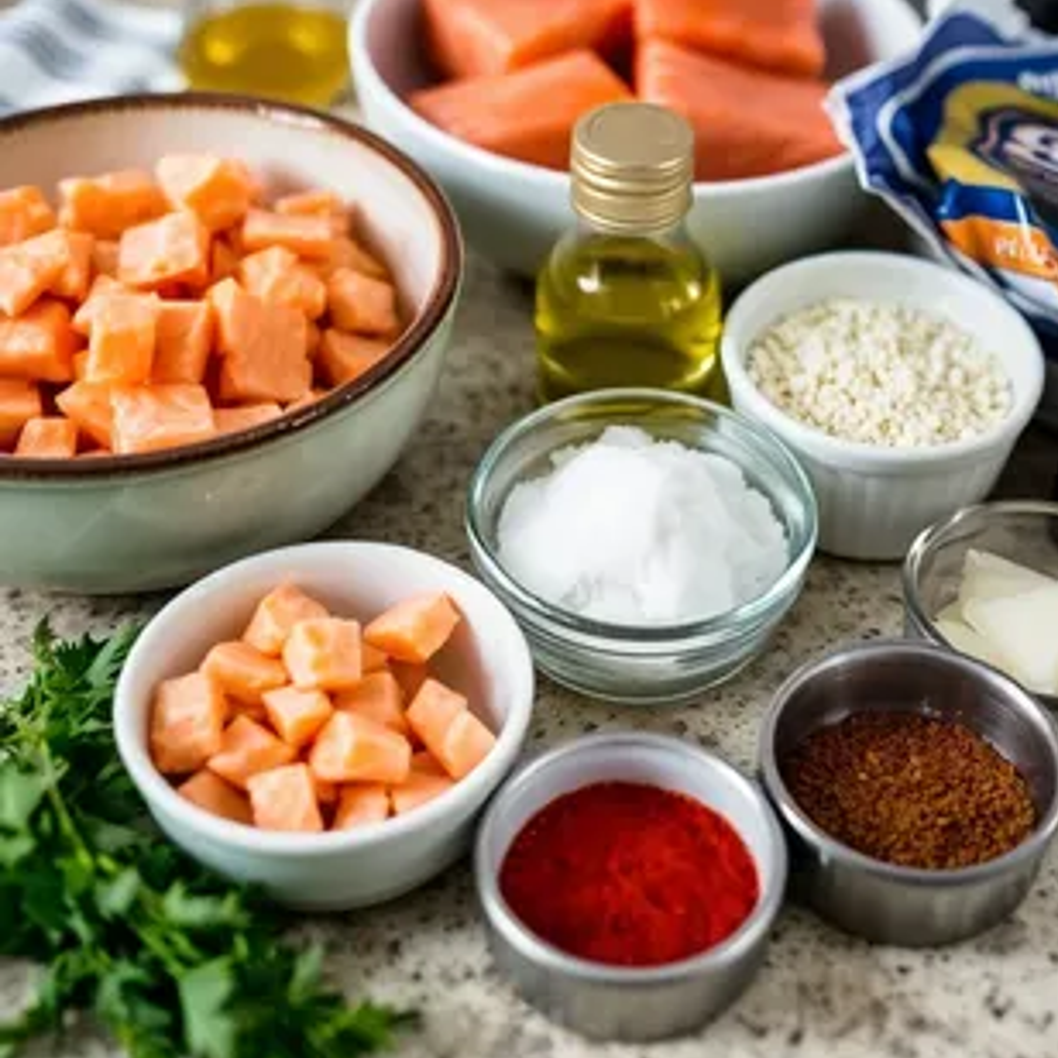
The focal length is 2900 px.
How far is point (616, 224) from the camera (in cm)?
86.6
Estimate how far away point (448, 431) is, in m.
0.923
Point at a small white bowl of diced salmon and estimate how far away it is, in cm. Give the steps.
Position in the image: (324, 719)
Edges: (121, 757), (530, 678)
Span in pixels = √((530 - 121)² + (757 - 678)²) = 417 px
Real span ≈ 11.1 cm
Distance = focal length · real span / span in pixels = 2900 · 11.1 / 417 = 77.2 cm
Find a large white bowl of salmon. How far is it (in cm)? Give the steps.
Position in the image: (620, 36)
Edges: (352, 49), (908, 49)
Span in pixels = 908 - 352 = 556 px
Real span ≈ 18.7 cm
Distance = focal length · real span / span in pixels = 2900 · 18.7 / 556 = 97.5 cm
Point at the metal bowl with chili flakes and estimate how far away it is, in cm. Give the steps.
Position in the image: (925, 695)
Edges: (881, 640), (942, 942)
Span in pixels = √((942 - 881)² + (942 - 640)²) = 308 px
Real span ≈ 8.4 cm
Distance = focal length · real span / span in pixels = 2900 · 8.4 / 308 = 79.1 cm
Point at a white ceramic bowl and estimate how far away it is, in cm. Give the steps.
Position in the image: (537, 194)
Edges: (352, 56), (908, 49)
Span in pixels = √((908 - 352)² + (56 - 49)²) = 556 px
Real span ≈ 18.2 cm
Distance = focal length · real span / span in pixels = 2900 · 18.2 / 556 = 94.9 cm
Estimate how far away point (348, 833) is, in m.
0.741
